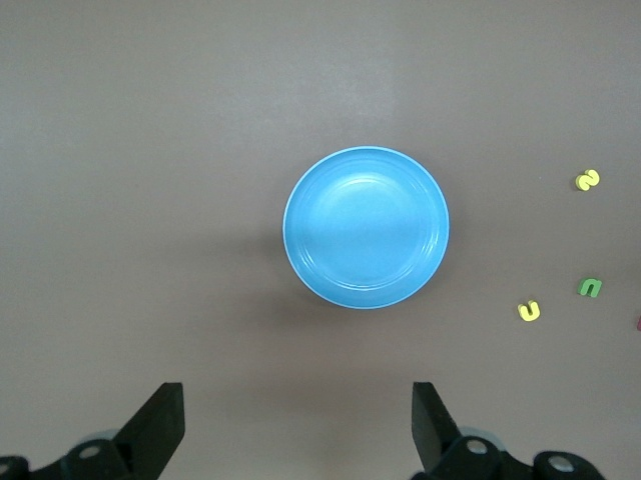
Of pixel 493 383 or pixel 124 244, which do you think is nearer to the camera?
pixel 124 244

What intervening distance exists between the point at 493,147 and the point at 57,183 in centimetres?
52.8

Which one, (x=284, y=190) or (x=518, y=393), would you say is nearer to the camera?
(x=284, y=190)

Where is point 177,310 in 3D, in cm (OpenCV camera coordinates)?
(-18.9, 8.6, 50.1)

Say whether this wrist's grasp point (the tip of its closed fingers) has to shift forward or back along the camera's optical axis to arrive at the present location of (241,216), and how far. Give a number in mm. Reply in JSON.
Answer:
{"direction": "forward", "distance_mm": 314}

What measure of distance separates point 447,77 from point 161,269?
0.416 metres

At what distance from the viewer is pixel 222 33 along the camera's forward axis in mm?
433

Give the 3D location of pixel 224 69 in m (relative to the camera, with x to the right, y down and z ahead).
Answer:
(-0.113, -0.200, 0.441)

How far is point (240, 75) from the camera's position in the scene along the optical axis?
0.443 m

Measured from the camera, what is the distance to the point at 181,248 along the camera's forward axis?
19.06 inches

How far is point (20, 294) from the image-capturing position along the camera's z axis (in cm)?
49.4

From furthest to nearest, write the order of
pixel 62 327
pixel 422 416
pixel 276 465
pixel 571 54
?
pixel 276 465 > pixel 62 327 > pixel 571 54 > pixel 422 416

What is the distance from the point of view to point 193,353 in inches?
20.19

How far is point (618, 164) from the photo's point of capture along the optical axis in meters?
0.470

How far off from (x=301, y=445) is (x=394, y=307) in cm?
23.9

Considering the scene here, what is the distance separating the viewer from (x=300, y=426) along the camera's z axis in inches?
21.15

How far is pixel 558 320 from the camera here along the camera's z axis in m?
0.512

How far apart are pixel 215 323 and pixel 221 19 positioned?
1.193 feet

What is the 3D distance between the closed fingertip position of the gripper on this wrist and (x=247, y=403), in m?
0.407

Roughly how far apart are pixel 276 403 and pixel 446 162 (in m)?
0.386

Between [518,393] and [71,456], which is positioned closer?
[71,456]

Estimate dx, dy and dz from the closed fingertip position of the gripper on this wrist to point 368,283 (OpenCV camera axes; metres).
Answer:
(0.066, -0.013, 0.326)

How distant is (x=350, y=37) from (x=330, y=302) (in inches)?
12.47

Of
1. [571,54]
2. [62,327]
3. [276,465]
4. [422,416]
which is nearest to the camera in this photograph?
[422,416]

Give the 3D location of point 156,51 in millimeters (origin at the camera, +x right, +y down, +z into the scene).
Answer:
(-189, -219, 436)

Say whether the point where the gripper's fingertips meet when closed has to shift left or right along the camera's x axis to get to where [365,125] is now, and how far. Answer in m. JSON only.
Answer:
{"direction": "right", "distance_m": 0.059}

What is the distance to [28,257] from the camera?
485mm
